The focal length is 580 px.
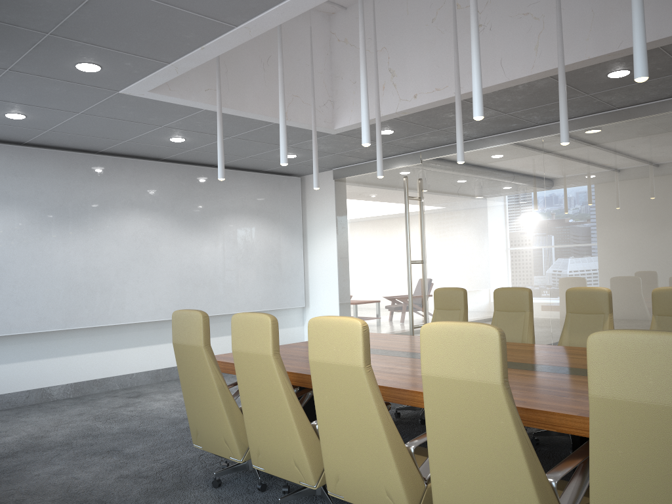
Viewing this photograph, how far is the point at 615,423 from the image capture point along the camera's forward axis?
2211mm

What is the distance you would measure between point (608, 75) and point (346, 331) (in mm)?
4300

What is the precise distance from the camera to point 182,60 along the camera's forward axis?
4954 millimetres

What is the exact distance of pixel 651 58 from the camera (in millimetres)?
5351

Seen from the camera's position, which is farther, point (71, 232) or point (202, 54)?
point (71, 232)

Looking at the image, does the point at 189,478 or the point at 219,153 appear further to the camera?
the point at 219,153

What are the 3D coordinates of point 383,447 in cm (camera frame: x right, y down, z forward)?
(26, 106, 315)

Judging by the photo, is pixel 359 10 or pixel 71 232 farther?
pixel 71 232

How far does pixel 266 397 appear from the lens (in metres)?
3.80

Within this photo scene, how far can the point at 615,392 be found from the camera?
7.17ft

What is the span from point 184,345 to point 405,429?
2685 millimetres

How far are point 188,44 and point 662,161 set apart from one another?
18.0 ft

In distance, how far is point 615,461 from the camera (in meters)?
2.25

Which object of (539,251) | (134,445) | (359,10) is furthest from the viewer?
(539,251)

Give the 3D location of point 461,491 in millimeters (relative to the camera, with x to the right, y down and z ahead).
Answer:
(613, 1167, 2840)

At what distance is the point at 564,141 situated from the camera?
476 cm

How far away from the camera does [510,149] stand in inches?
322

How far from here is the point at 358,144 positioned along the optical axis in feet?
28.2

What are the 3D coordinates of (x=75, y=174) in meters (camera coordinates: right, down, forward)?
(-3.65, -1.08, 8.17)

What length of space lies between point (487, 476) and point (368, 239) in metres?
7.49

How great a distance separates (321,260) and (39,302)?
4.91 metres

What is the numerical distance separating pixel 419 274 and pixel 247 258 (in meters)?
3.04

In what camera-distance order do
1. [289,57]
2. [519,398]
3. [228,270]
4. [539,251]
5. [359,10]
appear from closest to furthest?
[519,398], [359,10], [289,57], [539,251], [228,270]
